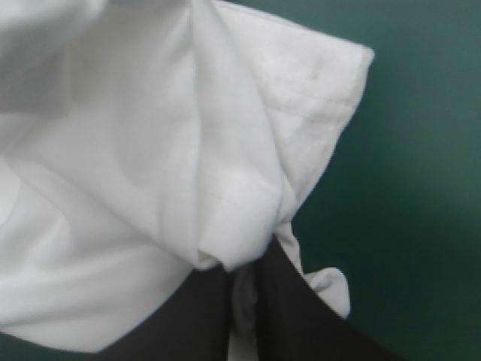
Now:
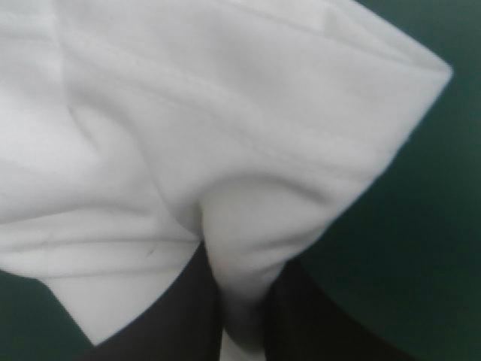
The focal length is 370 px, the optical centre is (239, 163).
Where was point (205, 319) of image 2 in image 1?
on the gripper
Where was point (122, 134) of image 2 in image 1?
out of view
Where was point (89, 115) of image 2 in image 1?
out of view
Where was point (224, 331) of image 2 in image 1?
on the gripper
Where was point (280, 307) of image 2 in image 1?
on the gripper
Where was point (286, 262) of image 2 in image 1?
on the gripper
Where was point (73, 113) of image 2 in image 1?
out of view
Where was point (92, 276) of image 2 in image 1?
out of view
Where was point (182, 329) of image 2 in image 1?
on the gripper
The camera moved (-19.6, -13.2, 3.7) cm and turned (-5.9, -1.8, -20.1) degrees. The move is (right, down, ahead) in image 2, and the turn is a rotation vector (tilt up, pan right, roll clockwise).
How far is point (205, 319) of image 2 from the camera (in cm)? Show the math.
In image 1: it moves with the camera, so can't triangulate
Estimated depth ≈ 7.3 cm
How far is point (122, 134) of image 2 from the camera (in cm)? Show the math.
In image 1: out of view, so can't triangulate
Estimated depth ≈ 11.6 cm
